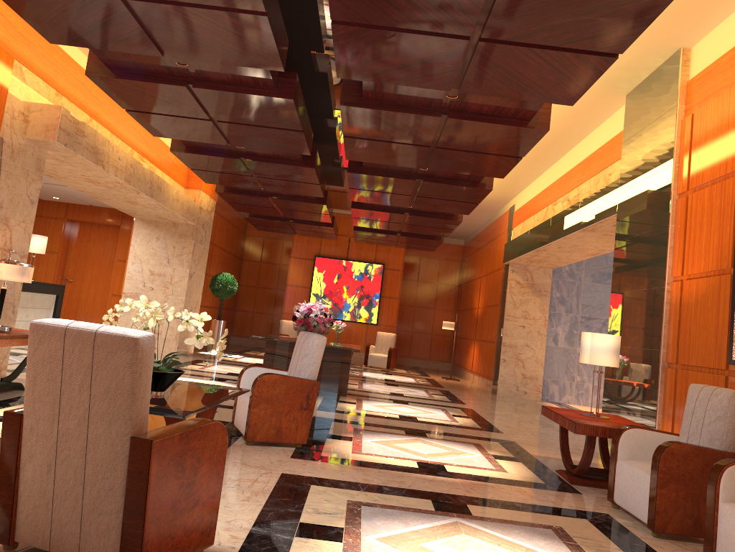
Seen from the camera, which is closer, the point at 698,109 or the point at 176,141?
the point at 698,109

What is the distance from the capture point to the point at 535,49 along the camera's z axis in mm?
4781

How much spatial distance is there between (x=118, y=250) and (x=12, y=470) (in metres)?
12.9

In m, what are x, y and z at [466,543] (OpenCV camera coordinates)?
(0.53, 1.57, 3.42)

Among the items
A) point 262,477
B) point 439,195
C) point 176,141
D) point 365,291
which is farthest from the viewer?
point 365,291

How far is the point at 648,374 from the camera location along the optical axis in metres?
6.14

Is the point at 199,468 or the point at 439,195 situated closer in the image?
the point at 199,468

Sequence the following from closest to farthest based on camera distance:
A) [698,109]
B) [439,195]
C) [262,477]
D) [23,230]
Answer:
[262,477] → [698,109] → [23,230] → [439,195]

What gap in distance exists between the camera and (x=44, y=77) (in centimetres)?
750

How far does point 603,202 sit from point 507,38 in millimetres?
3926

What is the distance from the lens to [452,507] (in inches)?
162

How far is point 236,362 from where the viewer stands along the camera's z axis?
1327 centimetres

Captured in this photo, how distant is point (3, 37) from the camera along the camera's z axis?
262 inches

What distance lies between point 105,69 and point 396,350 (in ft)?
39.4

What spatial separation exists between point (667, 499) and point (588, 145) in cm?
614

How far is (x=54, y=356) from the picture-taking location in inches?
99.1

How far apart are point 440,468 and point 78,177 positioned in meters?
7.01

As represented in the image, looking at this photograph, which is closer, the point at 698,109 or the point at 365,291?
the point at 698,109

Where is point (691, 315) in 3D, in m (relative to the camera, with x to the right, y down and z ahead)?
(2.84, 0.57, 5.57)

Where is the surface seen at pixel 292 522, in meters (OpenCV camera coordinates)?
(-0.40, 1.46, 3.41)

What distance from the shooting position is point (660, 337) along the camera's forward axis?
5.98 m

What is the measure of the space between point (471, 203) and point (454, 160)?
256 cm

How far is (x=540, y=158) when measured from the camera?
417 inches
